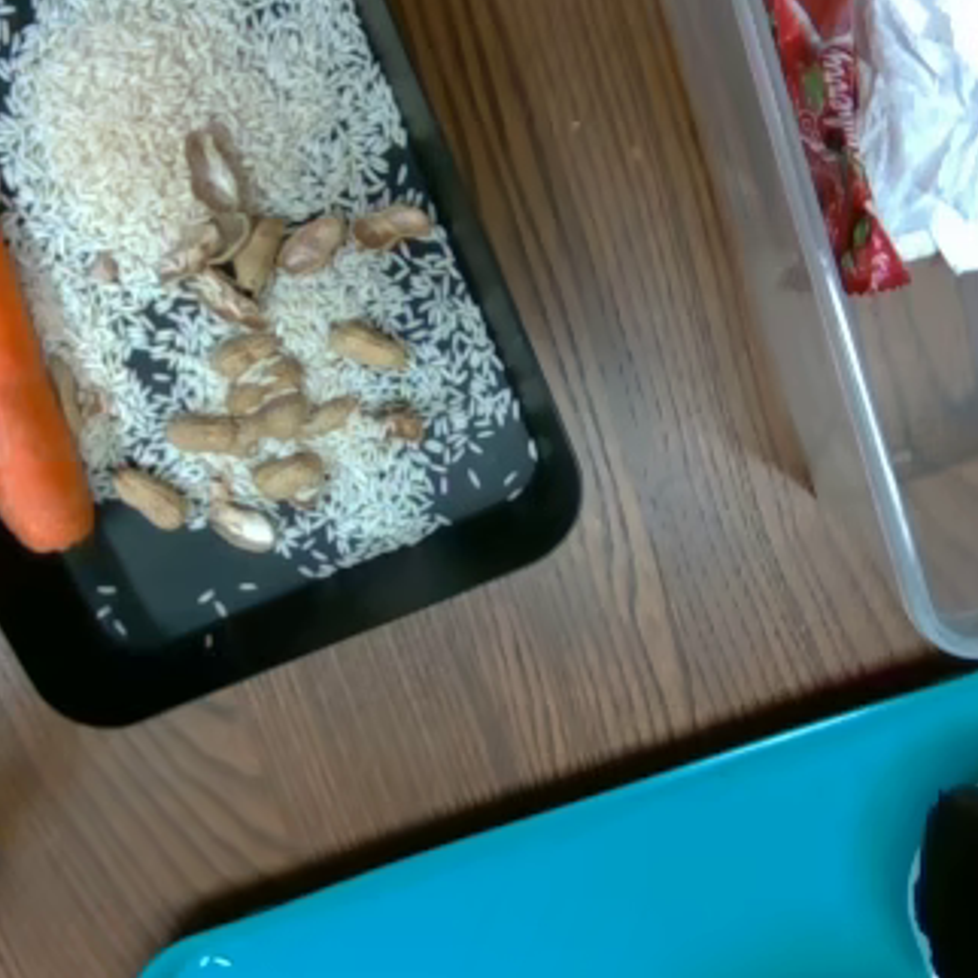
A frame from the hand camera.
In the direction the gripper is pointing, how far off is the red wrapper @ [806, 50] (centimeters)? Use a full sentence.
The approach depth from the fingertips to the red wrapper @ [806, 50] is about 22.6 centimeters.

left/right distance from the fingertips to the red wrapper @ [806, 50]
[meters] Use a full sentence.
The sideways correction needed to align the end effector with the red wrapper @ [806, 50] is 0.097 meters to the right.

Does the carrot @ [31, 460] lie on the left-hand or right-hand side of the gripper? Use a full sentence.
In this image, the carrot @ [31, 460] sits on the gripper's left.

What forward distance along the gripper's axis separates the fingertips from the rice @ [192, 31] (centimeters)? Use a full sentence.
The approach depth from the fingertips to the rice @ [192, 31] is about 25.5 centimeters.

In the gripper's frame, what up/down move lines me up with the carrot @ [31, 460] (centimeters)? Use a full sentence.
The up/down offset of the carrot @ [31, 460] from the tool axis, in gripper coordinates, is 5.9 centimeters down.

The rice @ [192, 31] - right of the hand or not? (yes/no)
No

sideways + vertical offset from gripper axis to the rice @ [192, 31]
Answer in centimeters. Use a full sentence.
To line the gripper up with the rice @ [192, 31] in its own frame, it should move 8.0 centimeters to the left and 6.3 centimeters up.

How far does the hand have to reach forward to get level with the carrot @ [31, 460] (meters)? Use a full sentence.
Counting only the direction the gripper points, the carrot @ [31, 460] is ahead of the jaw tips by 0.209 meters.

